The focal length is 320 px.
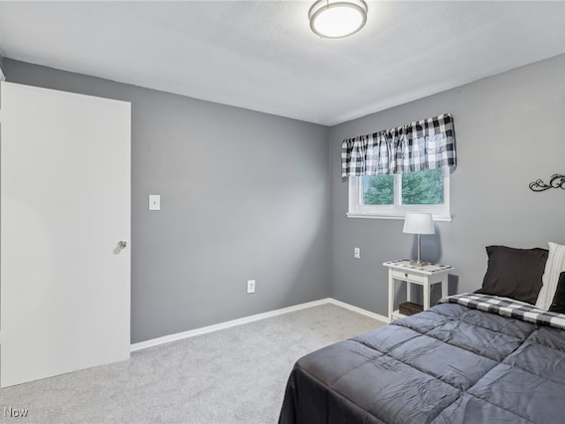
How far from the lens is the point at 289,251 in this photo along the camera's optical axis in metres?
3.77

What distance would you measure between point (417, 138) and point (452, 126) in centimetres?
33

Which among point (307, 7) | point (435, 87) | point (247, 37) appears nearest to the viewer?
point (307, 7)

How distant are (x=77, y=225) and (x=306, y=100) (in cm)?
228

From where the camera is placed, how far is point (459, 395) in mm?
1094

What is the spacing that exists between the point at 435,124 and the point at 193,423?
2.97 meters

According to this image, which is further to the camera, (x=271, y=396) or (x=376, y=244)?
(x=376, y=244)

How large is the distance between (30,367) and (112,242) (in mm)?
993

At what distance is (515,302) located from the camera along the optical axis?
1.96 metres

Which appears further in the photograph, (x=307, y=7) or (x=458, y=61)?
(x=458, y=61)

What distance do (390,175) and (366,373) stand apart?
264 cm

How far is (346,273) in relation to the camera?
3.89m

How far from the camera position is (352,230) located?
380cm

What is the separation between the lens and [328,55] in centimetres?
223

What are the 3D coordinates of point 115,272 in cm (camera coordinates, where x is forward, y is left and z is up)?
(255, 132, -48)

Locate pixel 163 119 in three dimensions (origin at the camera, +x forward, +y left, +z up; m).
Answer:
(2.93, 1.08, 0.84)

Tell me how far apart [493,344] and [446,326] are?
24 cm

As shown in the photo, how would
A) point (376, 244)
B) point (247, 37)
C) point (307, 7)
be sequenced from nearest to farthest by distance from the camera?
point (307, 7) < point (247, 37) < point (376, 244)

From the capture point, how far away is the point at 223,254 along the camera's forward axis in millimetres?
3289

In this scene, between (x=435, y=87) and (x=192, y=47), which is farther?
(x=435, y=87)

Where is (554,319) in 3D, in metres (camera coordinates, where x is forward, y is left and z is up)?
(1.62, -1.43, -0.57)

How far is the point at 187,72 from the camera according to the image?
254 cm

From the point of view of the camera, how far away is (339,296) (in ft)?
13.1
